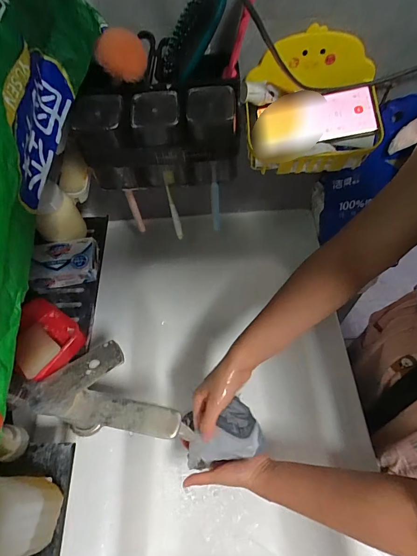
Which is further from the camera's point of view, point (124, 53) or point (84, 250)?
point (84, 250)

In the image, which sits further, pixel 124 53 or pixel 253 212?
pixel 253 212

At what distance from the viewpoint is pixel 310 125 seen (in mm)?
499

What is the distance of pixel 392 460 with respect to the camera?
21.12 inches

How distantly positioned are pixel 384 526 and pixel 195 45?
57.9 cm

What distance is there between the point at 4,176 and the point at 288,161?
394mm

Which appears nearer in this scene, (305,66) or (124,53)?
(124,53)

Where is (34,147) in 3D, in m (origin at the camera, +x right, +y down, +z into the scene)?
(-0.146, -0.109, 0.286)

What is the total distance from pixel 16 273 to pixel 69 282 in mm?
275

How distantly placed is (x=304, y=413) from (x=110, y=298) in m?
0.423

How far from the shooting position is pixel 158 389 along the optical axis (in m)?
0.689

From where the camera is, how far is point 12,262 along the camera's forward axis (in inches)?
9.10

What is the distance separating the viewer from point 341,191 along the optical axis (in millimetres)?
632

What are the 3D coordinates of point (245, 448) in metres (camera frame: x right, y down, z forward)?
(0.052, 0.241, 0.485)

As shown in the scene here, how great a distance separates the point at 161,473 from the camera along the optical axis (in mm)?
614

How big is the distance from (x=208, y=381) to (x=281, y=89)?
0.441 m

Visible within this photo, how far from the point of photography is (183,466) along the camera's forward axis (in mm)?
629

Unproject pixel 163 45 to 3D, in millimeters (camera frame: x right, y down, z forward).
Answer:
(-61, -319, 470)

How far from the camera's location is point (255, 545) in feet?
1.790

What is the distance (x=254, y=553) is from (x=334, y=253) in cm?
48.1

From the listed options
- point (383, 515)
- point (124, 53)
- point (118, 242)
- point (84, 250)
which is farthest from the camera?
point (118, 242)

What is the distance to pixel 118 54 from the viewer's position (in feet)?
1.318

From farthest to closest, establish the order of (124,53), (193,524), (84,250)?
(193,524) > (84,250) > (124,53)
